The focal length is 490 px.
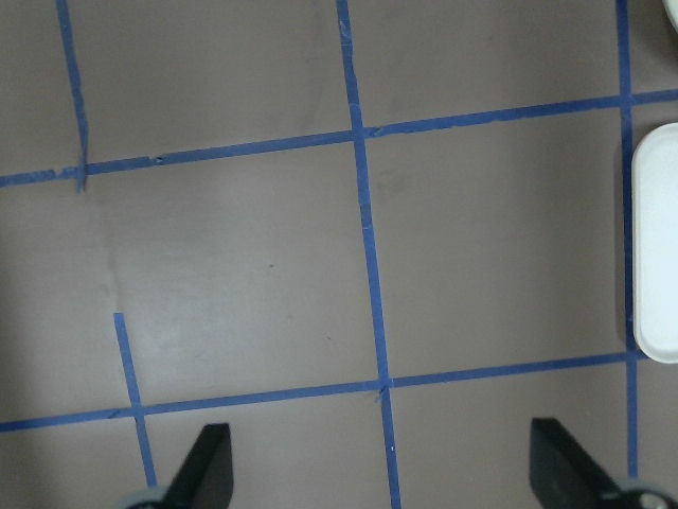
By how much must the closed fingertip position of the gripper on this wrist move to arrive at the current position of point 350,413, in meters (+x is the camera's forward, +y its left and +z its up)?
(0.328, 0.003, -0.099)

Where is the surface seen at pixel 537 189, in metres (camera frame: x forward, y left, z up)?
(0.450, -0.179, 0.060)

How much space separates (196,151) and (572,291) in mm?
373

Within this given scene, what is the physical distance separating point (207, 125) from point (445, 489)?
42.5 cm

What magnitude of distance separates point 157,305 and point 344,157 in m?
0.23

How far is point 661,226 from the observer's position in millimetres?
452

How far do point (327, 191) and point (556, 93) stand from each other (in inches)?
8.69

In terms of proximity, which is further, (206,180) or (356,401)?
(356,401)

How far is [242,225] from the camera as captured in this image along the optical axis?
0.46m

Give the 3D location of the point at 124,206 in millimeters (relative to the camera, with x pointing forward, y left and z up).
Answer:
(455, 200, 45)

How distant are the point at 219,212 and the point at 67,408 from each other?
254 mm

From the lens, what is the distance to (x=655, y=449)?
1.609 feet

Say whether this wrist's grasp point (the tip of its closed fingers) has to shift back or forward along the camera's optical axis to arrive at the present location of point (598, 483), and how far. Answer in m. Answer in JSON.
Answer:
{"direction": "back", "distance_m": 0.050}

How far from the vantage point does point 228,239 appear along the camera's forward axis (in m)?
0.46

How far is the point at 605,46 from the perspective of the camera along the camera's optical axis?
0.43 metres

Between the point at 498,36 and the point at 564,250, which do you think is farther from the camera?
the point at 564,250

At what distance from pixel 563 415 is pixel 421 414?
14.0 centimetres

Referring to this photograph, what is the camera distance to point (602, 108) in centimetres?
43.8

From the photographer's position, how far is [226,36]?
431 millimetres

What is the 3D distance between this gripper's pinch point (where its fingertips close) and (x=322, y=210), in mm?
313

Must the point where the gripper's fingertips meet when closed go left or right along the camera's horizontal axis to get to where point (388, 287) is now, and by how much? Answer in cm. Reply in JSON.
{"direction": "right", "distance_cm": 3.3}

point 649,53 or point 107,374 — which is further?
point 107,374

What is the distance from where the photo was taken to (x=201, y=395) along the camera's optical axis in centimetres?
48.7

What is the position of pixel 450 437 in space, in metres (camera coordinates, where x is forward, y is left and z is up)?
(0.491, -0.109, -0.182)

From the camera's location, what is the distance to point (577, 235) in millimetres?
456
